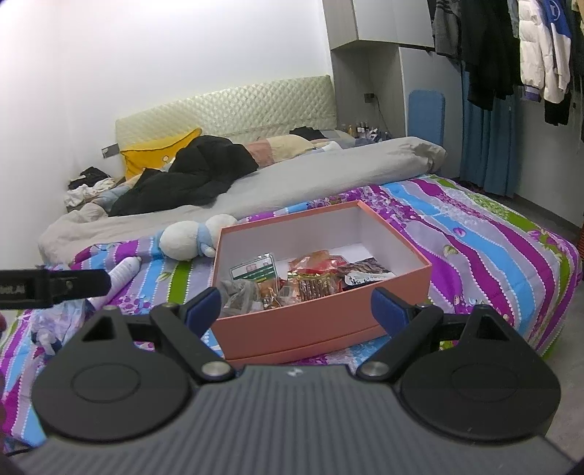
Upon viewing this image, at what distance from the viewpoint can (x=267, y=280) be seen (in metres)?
0.53

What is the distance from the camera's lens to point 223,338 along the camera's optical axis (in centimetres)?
34.9

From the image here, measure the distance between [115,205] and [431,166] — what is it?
141.8 cm

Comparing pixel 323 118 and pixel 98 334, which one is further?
pixel 323 118

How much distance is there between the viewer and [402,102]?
1862 mm

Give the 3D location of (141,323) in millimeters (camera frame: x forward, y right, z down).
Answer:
(77, -53, 33)

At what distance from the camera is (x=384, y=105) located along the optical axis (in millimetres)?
2086

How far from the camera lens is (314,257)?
60.1 cm

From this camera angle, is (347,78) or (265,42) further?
(347,78)

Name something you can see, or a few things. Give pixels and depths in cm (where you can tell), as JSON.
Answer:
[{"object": "open pink box", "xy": [314, 329], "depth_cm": 36.7}, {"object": "white-and-blue plush toy", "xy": [197, 238], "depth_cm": 67.7}, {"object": "crumpled plastic bag", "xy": [58, 322]}, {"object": "white spray can", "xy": [122, 272], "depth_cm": 62.6}]

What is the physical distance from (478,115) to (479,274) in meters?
2.19

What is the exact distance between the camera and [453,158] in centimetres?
218.8

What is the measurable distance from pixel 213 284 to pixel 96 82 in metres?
2.31

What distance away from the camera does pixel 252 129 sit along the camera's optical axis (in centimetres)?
201.9

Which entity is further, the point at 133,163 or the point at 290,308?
the point at 133,163

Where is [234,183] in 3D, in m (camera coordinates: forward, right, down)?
(1.119, -0.263, -0.180)

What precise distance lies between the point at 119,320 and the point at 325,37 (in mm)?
2496

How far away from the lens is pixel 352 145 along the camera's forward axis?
1439mm
